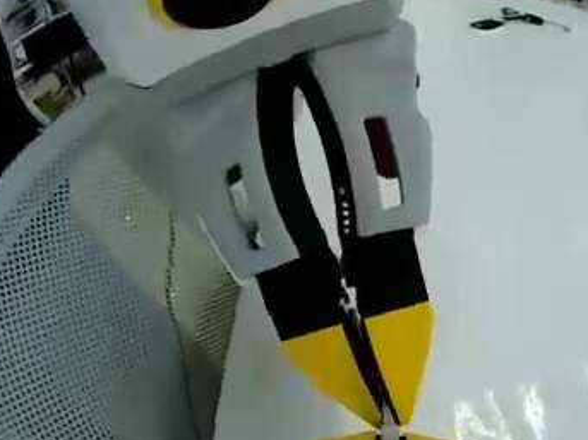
Estimate the distance between the camera and pixel 230,398. (Unit: cm) Tell me briefly. The depth of pixel 230,398 is 19.3 cm.
What depth would a depth sensor at the camera report for pixel 516,245 in cm? Tell me briefly. From the lens, pixel 516,245 is about 23.2 cm away.
How far off is pixel 323,408 from whoever took this picture in cm? Use a full sentence. Relative to the camera, pixel 323,408 sits at a depth of 18.0 cm.
Compute the norm of the vector from pixel 230,295 to pixel 234,384. (Unit: cm) Use a full sentence. In the real scene, pixel 230,295 and pixel 234,384 are separated by 7.2 cm, point to point.
Out of pixel 355,329 and pixel 539,269, which is closer in? Use a full sentence. Measured from the camera, the closer of pixel 355,329 and pixel 539,269 is pixel 355,329.
Could you work out the distance between pixel 355,329 and pixel 516,245 in cm? Tell me briefly. From pixel 355,329 to pixel 516,245 it is 19.0 cm.
Quick one: depth of pixel 230,295 in cm? Tell me briefly. Pixel 230,295 has a depth from the camera of 25.6 cm.
